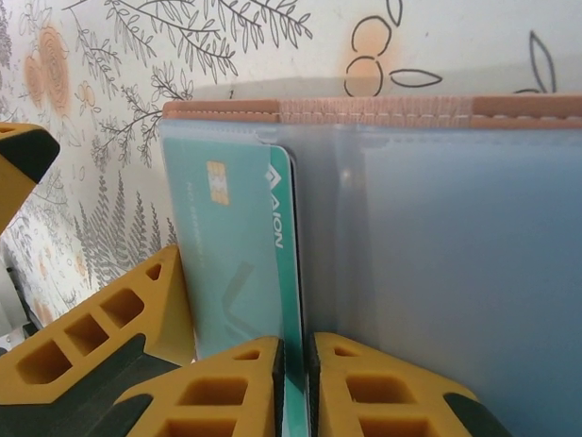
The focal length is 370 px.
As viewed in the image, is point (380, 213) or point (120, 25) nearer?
point (380, 213)

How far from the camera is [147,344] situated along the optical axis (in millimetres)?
104

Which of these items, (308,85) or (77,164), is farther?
(77,164)

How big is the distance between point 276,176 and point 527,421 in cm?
6.6

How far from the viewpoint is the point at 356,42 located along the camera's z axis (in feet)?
0.254

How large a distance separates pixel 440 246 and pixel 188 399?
0.053 metres

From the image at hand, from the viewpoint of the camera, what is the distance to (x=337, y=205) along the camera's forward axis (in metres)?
0.080

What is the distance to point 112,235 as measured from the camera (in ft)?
0.646

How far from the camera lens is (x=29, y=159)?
0.170 metres

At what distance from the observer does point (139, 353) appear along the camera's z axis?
0.102 meters

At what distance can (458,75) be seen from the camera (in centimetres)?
6.5

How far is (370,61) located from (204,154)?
0.046 m

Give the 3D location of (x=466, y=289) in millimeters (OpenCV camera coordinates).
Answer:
(31, 13, 65)

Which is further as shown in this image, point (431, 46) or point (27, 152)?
point (27, 152)

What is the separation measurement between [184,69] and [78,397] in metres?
0.099

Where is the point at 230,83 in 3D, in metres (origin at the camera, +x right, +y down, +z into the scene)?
(-0.017, -0.039, 0.107)

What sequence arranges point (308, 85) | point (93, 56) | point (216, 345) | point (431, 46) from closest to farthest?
point (431, 46) → point (308, 85) → point (216, 345) → point (93, 56)

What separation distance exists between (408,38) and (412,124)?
1.7cm

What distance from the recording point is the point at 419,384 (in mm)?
66

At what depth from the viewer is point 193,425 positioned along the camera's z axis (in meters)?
0.058

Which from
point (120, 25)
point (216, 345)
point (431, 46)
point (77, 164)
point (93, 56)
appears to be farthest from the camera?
point (77, 164)

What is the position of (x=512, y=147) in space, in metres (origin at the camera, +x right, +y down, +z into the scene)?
(0.034, -0.011, 0.057)

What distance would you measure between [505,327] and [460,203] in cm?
2.2
